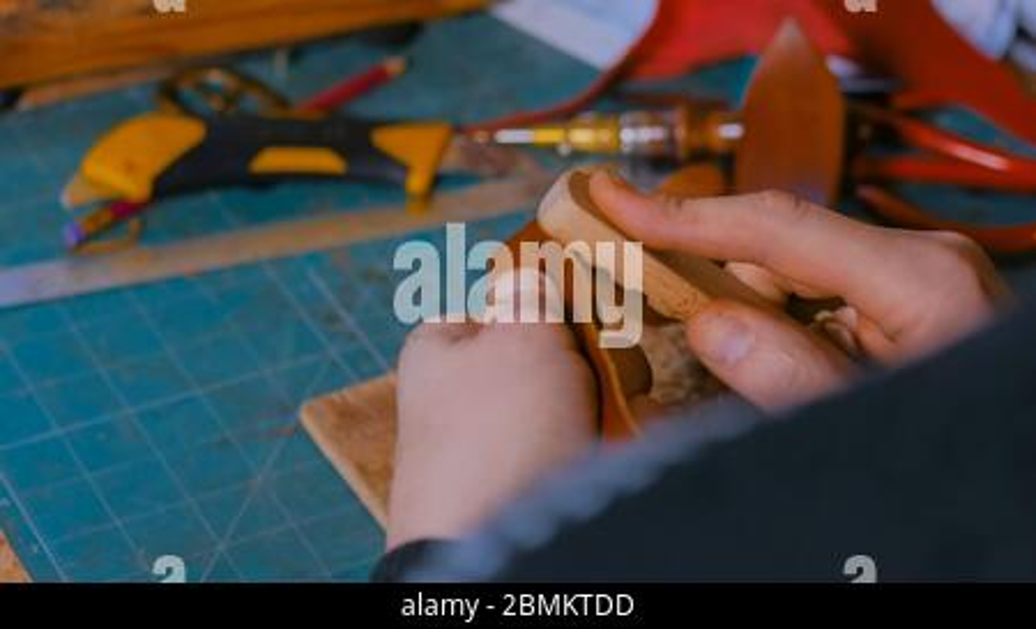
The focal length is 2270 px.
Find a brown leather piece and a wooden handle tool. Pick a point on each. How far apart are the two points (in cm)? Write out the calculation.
Brown leather piece: pixel (604, 360), depth ≈ 67.5 cm
Wooden handle tool: pixel (659, 268), depth ≈ 67.8 cm
Gap across the image ≈ 3.2 cm
Depth gap = 67.8 - 67.5 = 0.3 cm
Straight-line distance = √(gap across the image² + depth gap²) = √(3.2² + 0.3²) = 3.2 cm
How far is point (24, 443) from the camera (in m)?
0.772
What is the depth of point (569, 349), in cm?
66.9
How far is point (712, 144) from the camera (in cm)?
87.2
